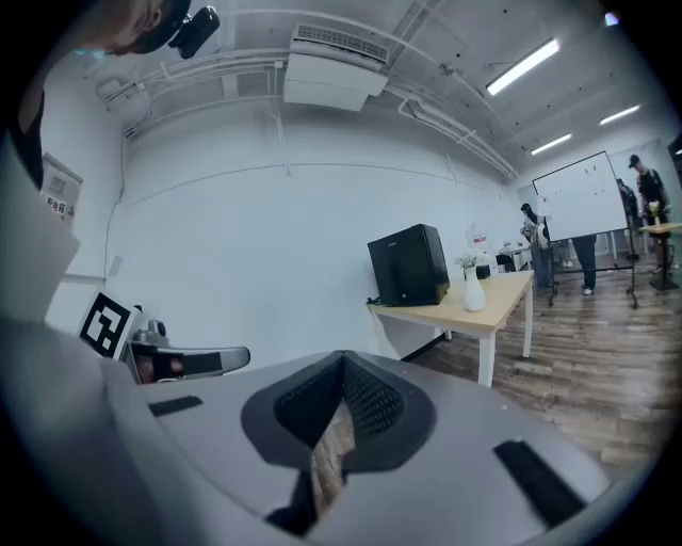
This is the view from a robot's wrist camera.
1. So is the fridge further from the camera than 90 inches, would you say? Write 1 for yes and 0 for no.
0
